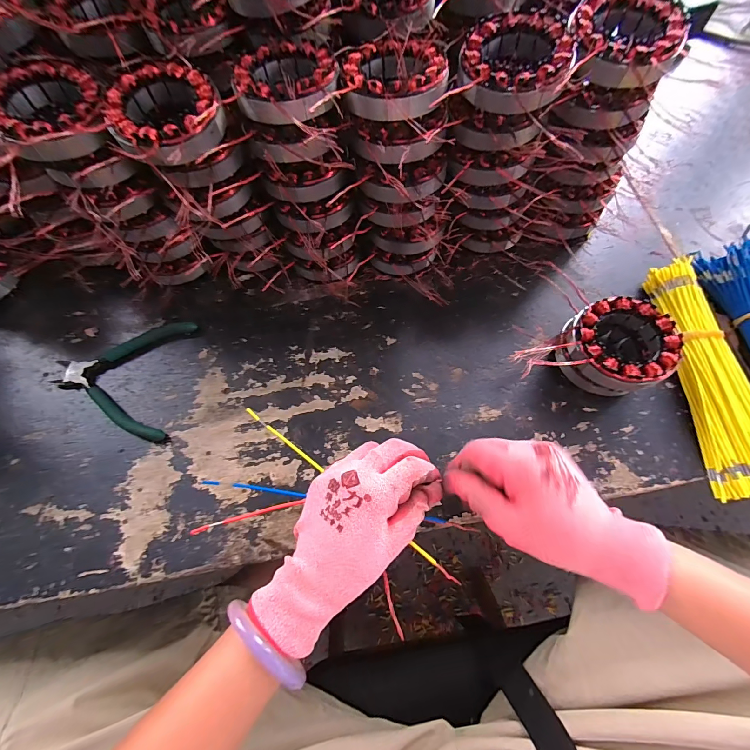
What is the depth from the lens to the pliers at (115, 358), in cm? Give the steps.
Opposite edges: (52, 382), (198, 327)
Actual span parallel to the image plane ≈ 16.5 cm
Span in pixels = √((198 − 52)² + (382 − 327)²) = 156 px
Focal length ≈ 360 px
Distance = focal length × actual span ÷ span in pixels = 360 × 16.5 ÷ 156 = 38.1 cm
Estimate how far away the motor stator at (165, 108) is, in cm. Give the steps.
Opposite edges: (105, 114), (225, 114)
Actual span parallel to the image plane ≈ 9.8 cm
Span in pixels = 225 − 105 = 120 px
Distance = focal length × actual span ÷ span in pixels = 360 × 9.8 ÷ 120 = 29.4 cm
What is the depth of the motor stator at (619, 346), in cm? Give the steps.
Opposite edges: (555, 346), (683, 346)
Actual span parallel to the image plane ≈ 12.4 cm
Span in pixels = 683 − 555 = 128 px
Distance = focal length × actual span ÷ span in pixels = 360 × 12.4 ÷ 128 = 34.9 cm
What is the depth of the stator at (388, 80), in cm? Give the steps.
Opposite edges: (340, 74), (449, 74)
Actual span parallel to the image plane ≈ 8.9 cm
Span in pixels = 449 − 340 = 109 px
Distance = focal length × actual span ÷ span in pixels = 360 × 8.9 ÷ 109 = 29.4 cm
